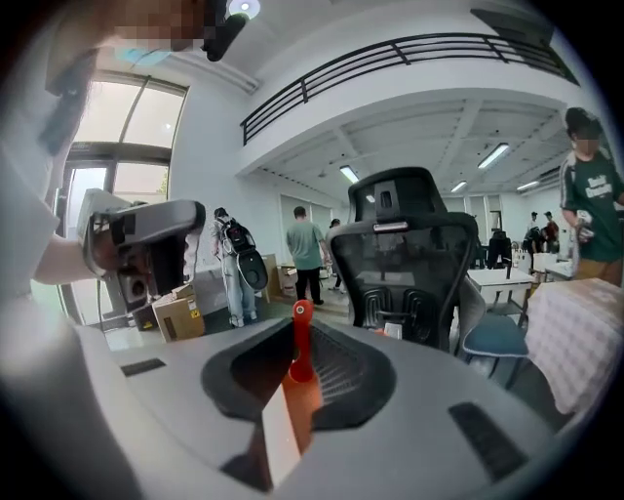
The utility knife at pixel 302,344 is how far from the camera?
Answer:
Approximately 0.10 metres.
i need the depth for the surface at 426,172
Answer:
Approximately 0.33 metres.
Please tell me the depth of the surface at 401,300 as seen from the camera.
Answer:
Approximately 0.49 metres.
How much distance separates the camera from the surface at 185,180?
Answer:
Approximately 1.71 metres.
